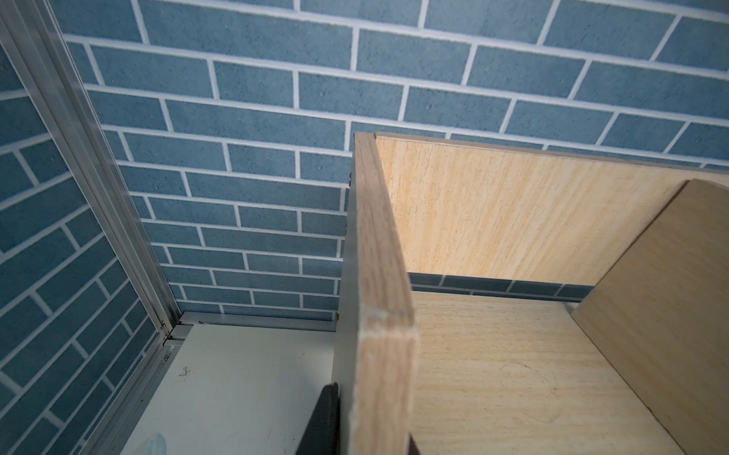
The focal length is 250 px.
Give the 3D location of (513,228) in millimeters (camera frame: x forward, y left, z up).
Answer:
(172, -105, 5)

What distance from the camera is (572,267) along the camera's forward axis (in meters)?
0.194

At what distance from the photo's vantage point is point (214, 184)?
351 mm

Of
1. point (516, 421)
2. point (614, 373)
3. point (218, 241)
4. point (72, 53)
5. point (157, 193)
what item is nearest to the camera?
point (516, 421)

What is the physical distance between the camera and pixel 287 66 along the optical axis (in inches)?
10.83

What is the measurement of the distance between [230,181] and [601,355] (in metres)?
0.421

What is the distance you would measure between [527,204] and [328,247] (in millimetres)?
293

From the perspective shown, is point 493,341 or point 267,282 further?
point 267,282

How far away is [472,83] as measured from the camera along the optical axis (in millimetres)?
281

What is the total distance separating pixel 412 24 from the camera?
0.254m

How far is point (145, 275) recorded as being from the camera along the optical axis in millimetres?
406

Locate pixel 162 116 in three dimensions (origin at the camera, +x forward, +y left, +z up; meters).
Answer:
(0.303, 0.234, 0.135)

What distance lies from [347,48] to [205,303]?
465 millimetres

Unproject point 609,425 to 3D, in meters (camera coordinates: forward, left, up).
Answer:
(0.153, -0.152, -0.106)

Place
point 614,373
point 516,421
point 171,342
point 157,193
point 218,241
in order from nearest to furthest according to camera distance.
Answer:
point 516,421, point 614,373, point 157,193, point 218,241, point 171,342

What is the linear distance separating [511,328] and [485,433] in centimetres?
8.4

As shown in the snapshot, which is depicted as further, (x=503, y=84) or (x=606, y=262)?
(x=503, y=84)

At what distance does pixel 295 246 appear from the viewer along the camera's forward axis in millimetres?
408

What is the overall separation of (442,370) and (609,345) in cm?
13.0

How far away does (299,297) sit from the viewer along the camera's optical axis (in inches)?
18.53

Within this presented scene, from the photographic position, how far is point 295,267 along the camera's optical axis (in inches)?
17.00

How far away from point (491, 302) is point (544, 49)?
0.822ft

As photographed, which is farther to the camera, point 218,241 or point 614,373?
point 218,241
